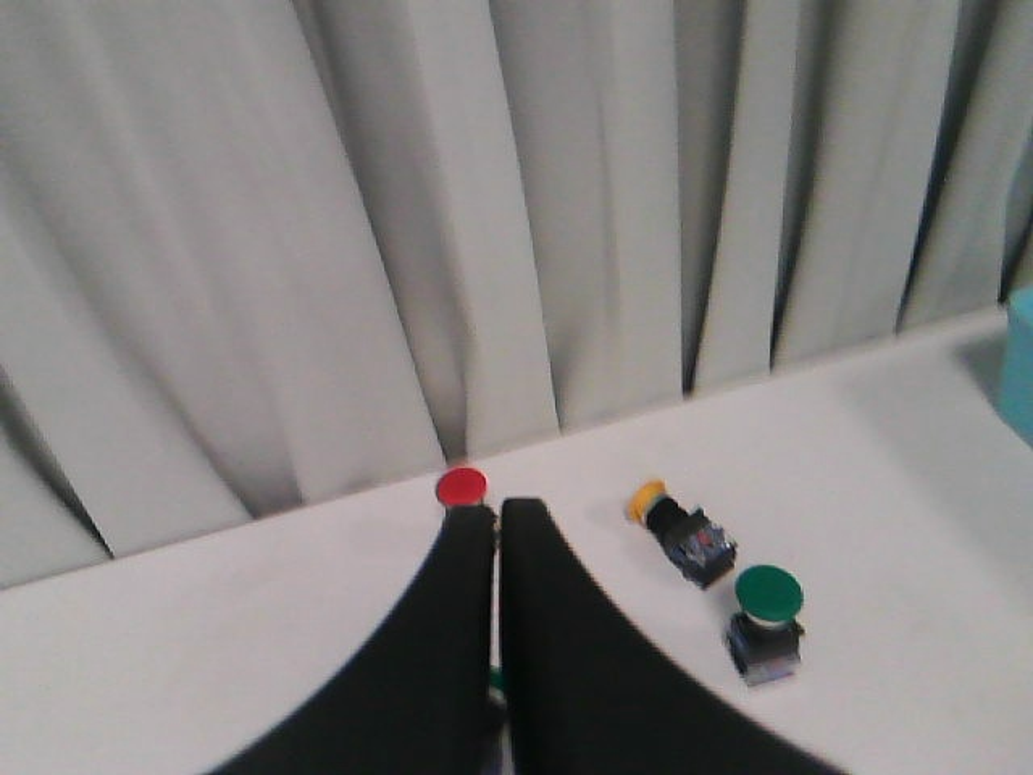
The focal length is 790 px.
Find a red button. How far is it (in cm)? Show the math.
Pixel: (464, 485)
Opposite edges: (436, 486), (486, 486)
Size in pixels = 486 − 436 = 50 px
True size ≈ 3.6 cm
Distance from the camera = focal length × true size ÷ size in pixels = 790 × 3.6 ÷ 50 = 56.9 cm
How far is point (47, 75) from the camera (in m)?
0.440
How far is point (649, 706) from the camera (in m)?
0.067
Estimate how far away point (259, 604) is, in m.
0.606
